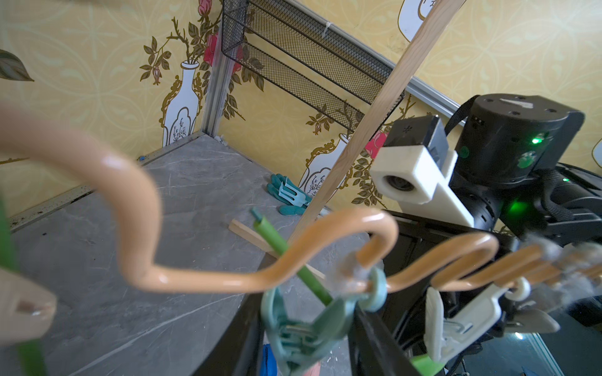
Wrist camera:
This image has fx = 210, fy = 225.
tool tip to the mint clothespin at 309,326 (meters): 0.010
